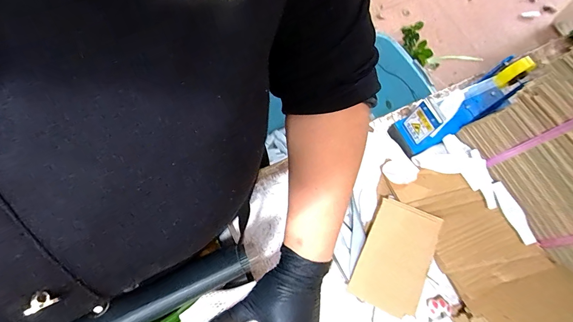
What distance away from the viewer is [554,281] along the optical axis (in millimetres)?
427

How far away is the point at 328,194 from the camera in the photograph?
1.015 feet

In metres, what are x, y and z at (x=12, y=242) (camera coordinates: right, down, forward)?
(-0.109, 0.033, 0.129)

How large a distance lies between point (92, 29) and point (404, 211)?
1.426 feet

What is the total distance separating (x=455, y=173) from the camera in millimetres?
484

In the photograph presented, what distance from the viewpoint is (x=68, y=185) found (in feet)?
0.425

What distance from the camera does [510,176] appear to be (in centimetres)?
46.0

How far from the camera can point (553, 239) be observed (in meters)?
0.438

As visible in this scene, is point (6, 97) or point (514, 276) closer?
point (6, 97)

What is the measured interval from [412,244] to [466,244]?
0.269 ft

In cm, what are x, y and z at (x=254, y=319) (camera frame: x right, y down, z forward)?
(-3.2, 15.8, 32.3)

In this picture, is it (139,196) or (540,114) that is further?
(540,114)

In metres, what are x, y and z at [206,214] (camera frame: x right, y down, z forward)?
(-0.043, 0.029, 0.175)

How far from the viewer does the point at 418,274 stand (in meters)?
0.440

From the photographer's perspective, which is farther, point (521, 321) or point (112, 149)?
point (521, 321)

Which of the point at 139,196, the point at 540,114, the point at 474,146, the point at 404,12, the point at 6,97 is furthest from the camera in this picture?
the point at 404,12

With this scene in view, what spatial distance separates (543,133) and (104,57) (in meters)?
0.462

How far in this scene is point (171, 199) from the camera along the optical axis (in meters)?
0.155

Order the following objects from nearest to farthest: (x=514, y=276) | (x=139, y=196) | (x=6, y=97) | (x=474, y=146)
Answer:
1. (x=6, y=97)
2. (x=139, y=196)
3. (x=514, y=276)
4. (x=474, y=146)

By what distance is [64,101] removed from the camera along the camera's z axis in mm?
119

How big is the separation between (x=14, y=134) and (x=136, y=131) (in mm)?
40

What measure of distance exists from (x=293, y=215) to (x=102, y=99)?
232mm

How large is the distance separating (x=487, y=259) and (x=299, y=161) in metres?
0.326
